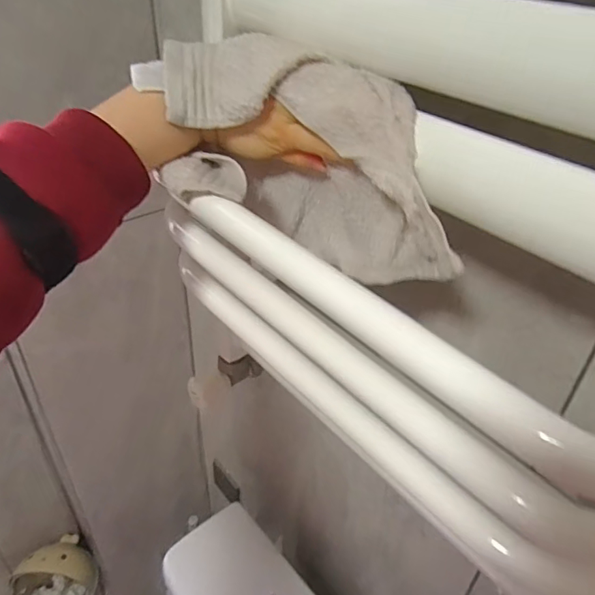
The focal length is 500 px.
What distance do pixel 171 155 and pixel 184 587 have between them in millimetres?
644

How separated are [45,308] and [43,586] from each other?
2.776 feet

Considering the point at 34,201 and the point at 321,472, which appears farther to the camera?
the point at 321,472

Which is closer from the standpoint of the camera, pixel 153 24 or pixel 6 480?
pixel 153 24

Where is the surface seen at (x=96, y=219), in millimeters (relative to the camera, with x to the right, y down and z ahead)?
(-116, -46, 292)

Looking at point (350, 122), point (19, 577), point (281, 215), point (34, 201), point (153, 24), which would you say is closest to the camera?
point (34, 201)

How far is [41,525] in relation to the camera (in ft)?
3.803

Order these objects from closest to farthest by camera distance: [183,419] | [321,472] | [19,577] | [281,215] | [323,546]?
[281,215] < [321,472] < [323,546] < [183,419] < [19,577]

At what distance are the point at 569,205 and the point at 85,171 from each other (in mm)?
256

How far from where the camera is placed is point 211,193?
0.310m

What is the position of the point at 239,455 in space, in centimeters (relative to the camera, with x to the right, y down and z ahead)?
(-10.6, 28.9, 95.0)

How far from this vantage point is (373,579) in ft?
2.298

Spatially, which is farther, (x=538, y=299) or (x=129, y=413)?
(x=129, y=413)

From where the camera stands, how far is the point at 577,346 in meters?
0.339

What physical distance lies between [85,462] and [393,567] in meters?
0.548

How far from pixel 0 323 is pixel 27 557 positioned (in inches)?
46.34

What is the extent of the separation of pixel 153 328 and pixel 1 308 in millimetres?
566

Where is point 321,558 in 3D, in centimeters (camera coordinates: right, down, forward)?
(3.9, 42.3, 84.3)

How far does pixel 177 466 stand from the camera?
3.487ft

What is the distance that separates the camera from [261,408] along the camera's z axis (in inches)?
30.53

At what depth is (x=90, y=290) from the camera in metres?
0.748

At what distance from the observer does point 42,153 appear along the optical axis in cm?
26.2

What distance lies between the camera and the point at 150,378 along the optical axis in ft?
2.838
